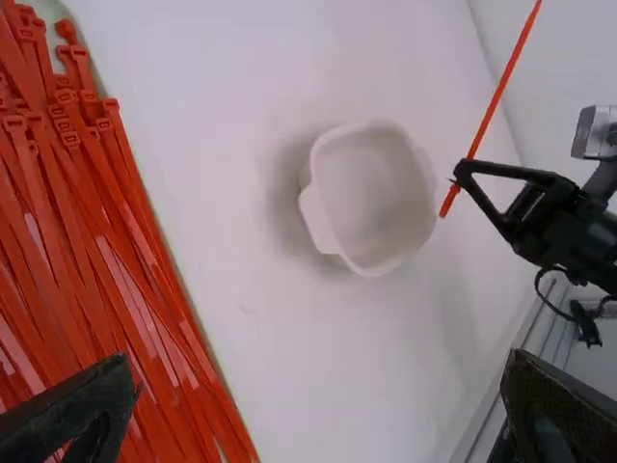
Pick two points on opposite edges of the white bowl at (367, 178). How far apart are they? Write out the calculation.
True size ≈ 15.1 cm
Edge pixels: (344, 125), (392, 269)
Size in pixels = sqrt((392 - 344)^2 + (269 - 125)^2) = 152 px
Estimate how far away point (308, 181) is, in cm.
32.1
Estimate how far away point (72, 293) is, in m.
0.210
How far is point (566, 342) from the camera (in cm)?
72.6
